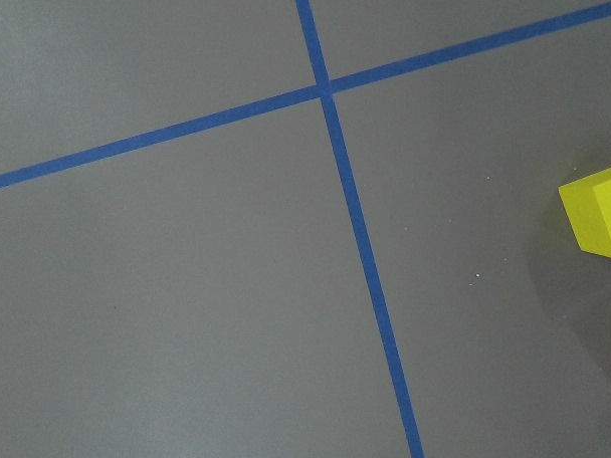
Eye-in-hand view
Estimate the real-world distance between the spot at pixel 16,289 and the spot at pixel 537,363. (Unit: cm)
about 41.6 cm
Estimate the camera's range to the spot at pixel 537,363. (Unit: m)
about 0.359 m
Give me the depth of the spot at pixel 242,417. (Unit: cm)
about 37.3 cm
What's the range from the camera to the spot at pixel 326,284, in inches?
about 14.3 in
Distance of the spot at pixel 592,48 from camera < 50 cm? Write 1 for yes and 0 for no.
1
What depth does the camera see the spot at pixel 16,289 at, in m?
about 0.377 m
